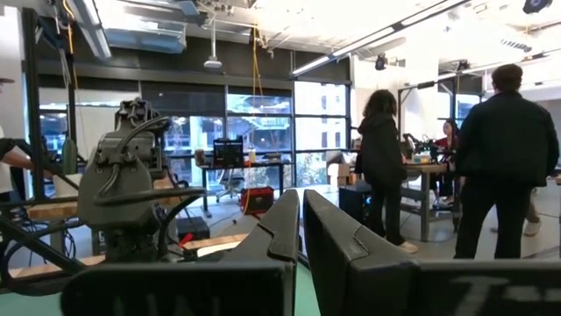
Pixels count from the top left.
hey which is further back, the spot at pixel [135, 14] or the spot at pixel [218, 74] -> The spot at pixel [218, 74].
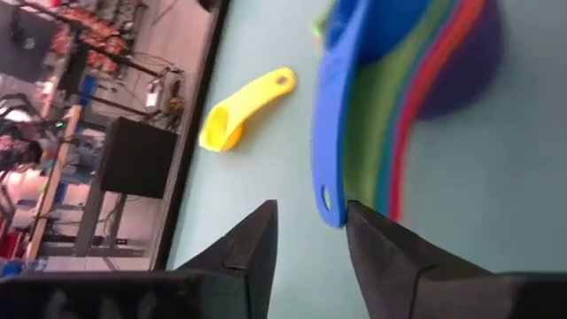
hey which is further back, the spot at pixel [135, 66] or the spot at pixel [42, 129] -> The spot at pixel [135, 66].
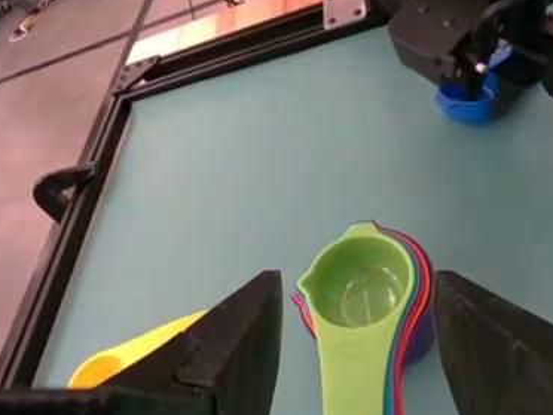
hey which is further back, the spot at pixel [28, 241] or the spot at pixel [98, 243] -> The spot at pixel [28, 241].
